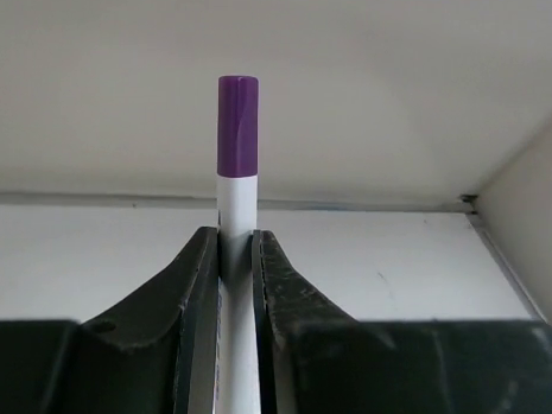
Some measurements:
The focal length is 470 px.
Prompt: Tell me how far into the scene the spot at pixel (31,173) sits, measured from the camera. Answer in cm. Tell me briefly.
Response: Around 53.5 cm.

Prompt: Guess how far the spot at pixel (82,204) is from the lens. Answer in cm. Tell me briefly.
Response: Estimated at 55.9 cm.

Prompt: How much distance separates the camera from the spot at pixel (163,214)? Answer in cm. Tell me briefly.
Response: That's 59.8 cm.

